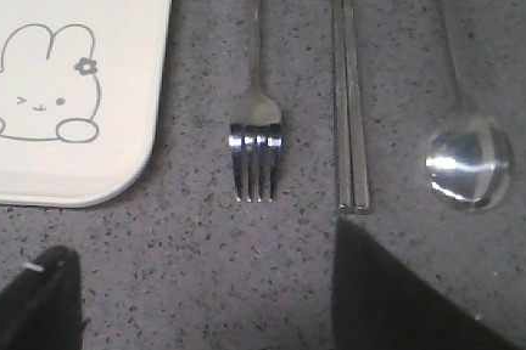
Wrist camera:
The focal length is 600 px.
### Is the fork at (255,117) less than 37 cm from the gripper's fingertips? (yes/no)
yes

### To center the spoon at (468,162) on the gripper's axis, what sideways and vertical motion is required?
11.8 cm right; 4.3 cm down

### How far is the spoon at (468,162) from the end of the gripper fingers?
19.8 cm

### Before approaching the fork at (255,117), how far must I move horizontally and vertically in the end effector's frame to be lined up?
2.3 cm right; 2.9 cm down

